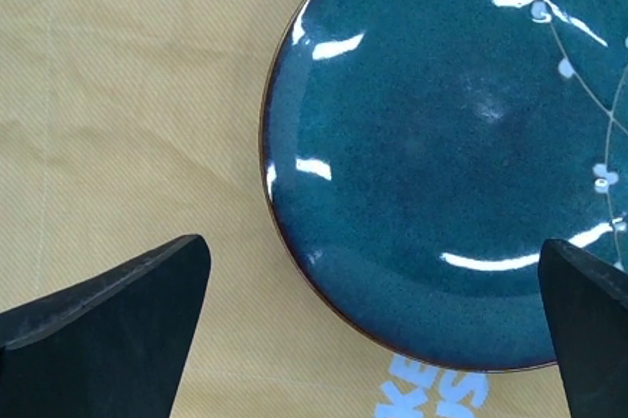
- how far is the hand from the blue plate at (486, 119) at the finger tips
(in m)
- Distance from the claw tips to the blue plate at (486, 119) is estimated at 0.140 m.
